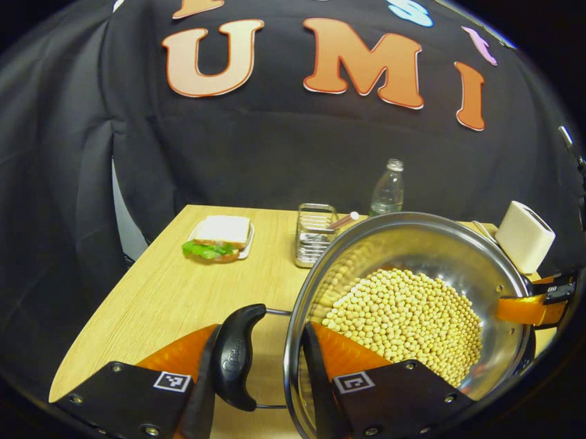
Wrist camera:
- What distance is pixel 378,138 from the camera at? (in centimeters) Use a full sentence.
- Relative to the camera, pixel 378,138 sits at a depth of 59.5 cm.
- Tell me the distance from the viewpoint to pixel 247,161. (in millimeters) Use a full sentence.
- Pixel 247,161 appears at a camera distance of 661 mm.
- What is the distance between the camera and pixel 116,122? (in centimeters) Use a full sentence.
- Measured from the camera, pixel 116,122 is 49.3 cm away.
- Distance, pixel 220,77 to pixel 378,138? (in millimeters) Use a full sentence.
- Going straight from pixel 220,77 to pixel 378,138 covers 503 mm.
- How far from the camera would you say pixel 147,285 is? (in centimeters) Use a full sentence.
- Pixel 147,285 is at a depth of 33.4 cm.
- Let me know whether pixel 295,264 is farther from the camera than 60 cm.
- No
